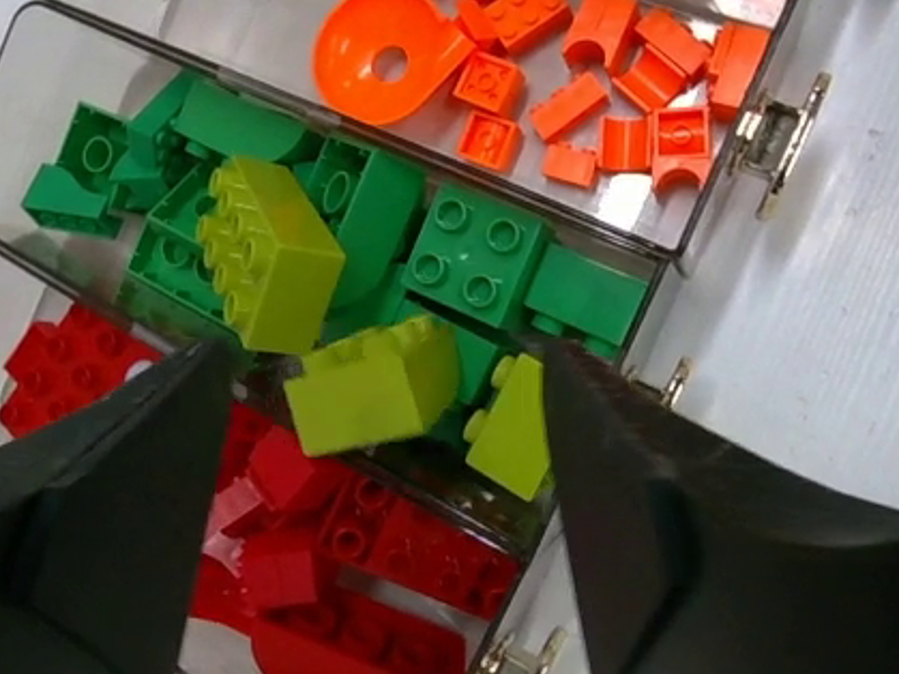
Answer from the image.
Query: Tell me the width of the lime brick at (370, 391) in the real world.
Result: around 1.1 in
Query: how far away is the lime brick at (370, 391) from the camera in this shot
Result: around 8.1 in
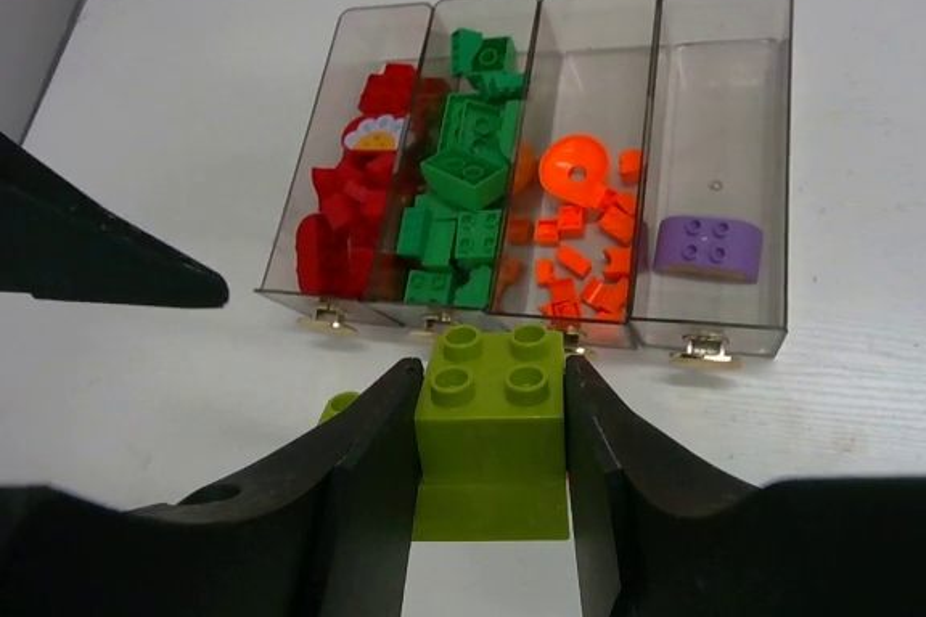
Query: Tell me the width of the purple round lego in the real world.
Result: around 1.4 in
Query: how far away is the purple round lego from the camera in this shot
Result: around 14.7 in
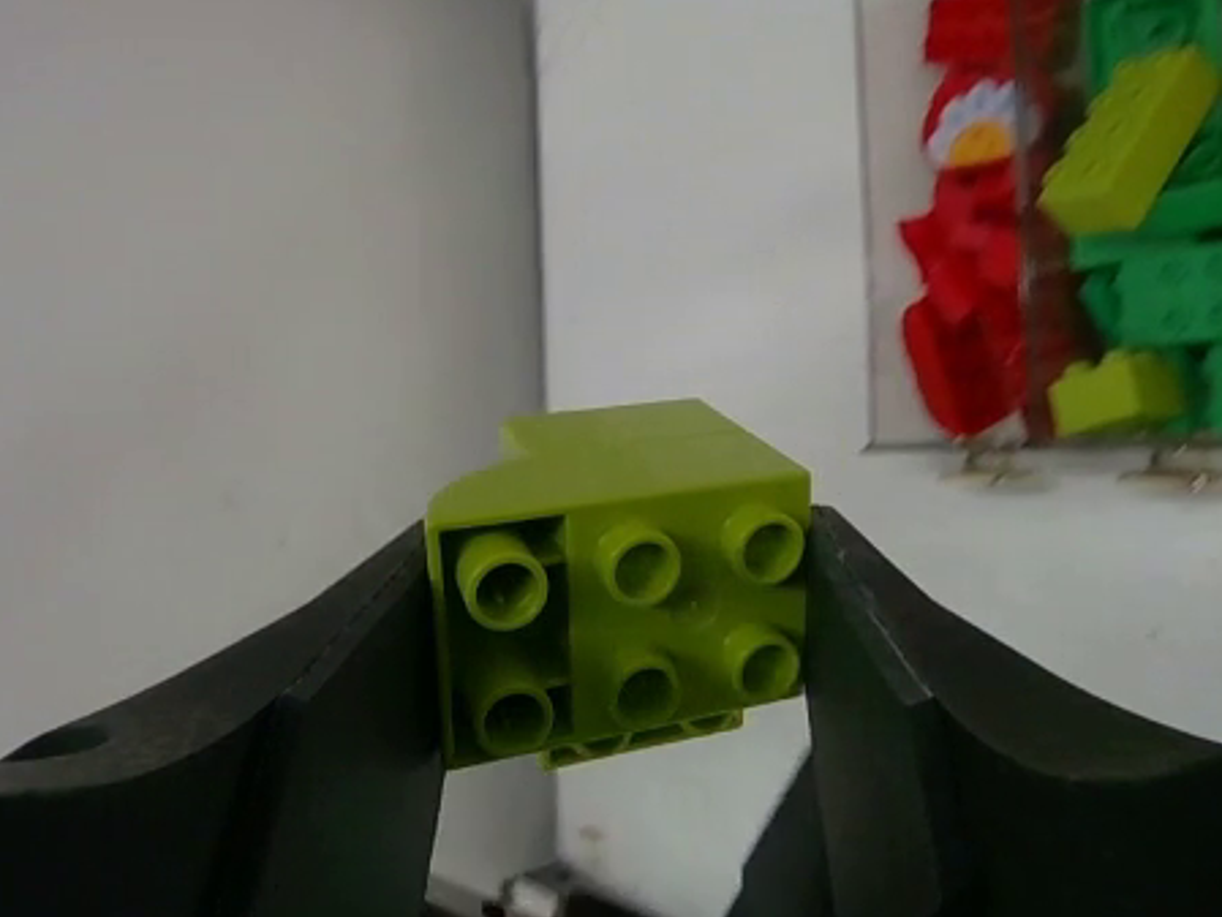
Query: Tell me the width of the small square olive-green brick at (1111, 172) in the real world.
Result: around 1.3 in
Query: how far away is the small square olive-green brick at (1111, 172) from the camera in this shot
Result: around 13.7 in
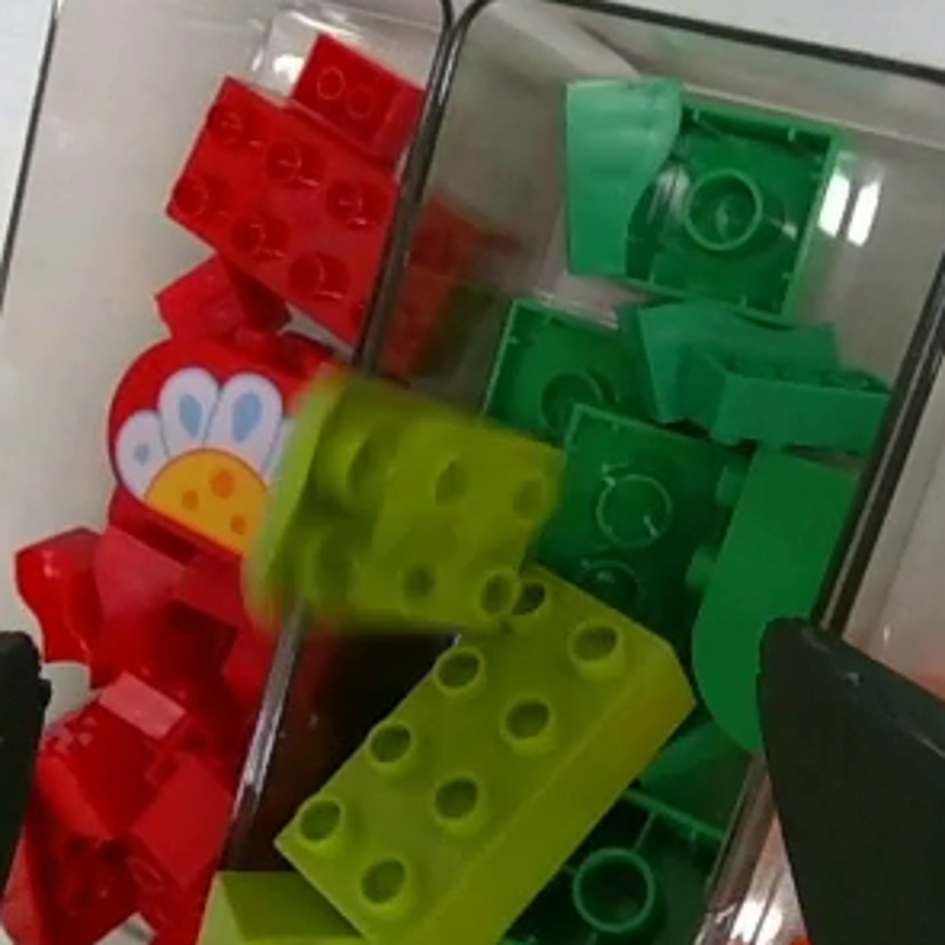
Query: how far away is the lime brick at (533, 722) from the camera in this shot
Result: around 7.7 in
